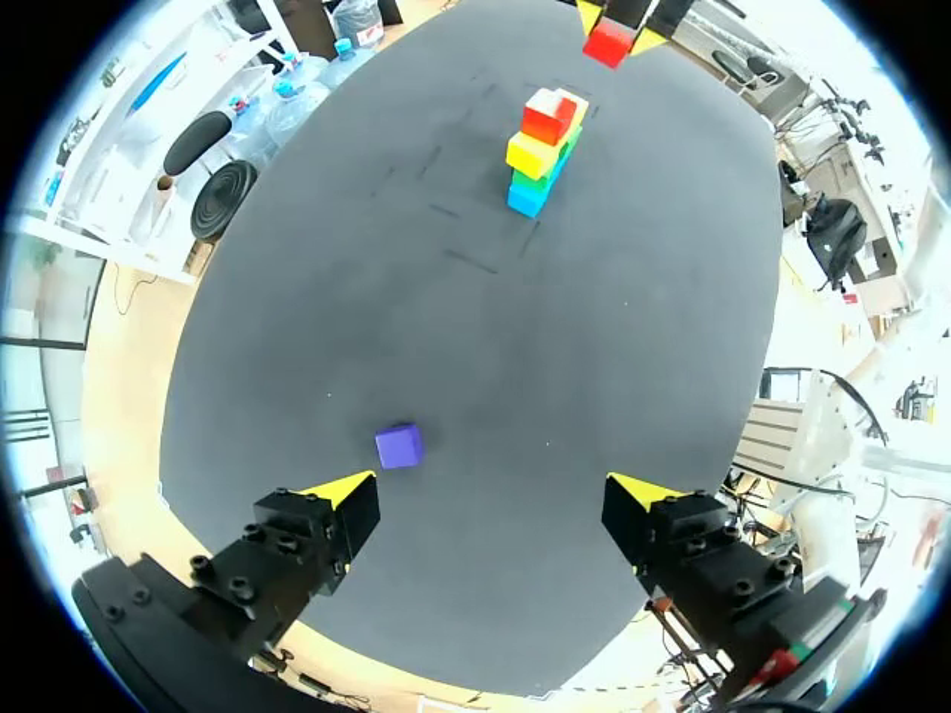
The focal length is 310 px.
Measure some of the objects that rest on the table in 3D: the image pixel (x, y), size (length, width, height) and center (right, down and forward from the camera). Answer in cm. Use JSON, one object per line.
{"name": "purple cube", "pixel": [400, 446], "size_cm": [3.5, 3.3, 2.9], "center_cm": [-6.2, 7.3, 25.2]}

